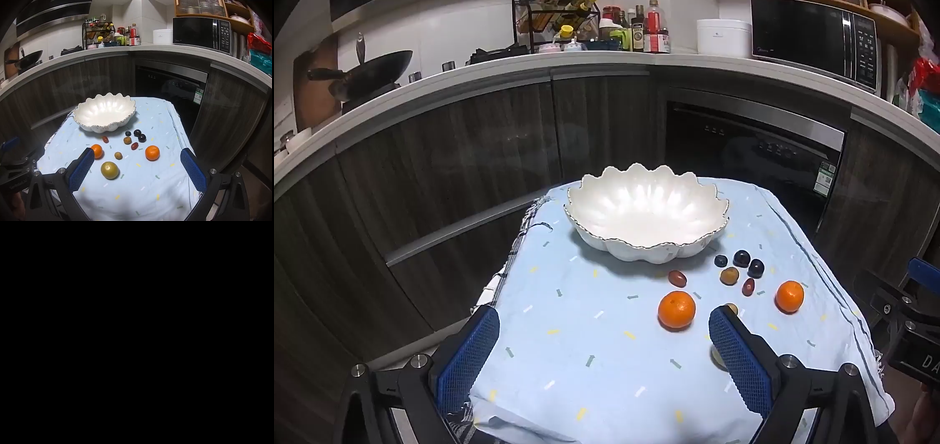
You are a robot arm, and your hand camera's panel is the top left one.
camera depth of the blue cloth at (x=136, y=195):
20.4 centimeters
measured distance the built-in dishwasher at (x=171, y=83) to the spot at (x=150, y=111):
24.0 centimeters
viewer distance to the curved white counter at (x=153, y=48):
54.4 centimeters
